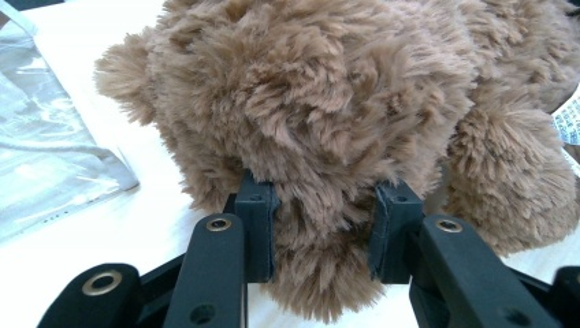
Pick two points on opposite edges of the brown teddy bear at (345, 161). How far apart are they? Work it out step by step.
Actual span ≈ 14.5 cm
Edge pixels: (175, 161), (564, 161)
Span in pixels = 564 − 175 = 389 px
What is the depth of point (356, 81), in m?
0.076
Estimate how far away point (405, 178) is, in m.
0.093
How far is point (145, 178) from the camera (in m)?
0.209
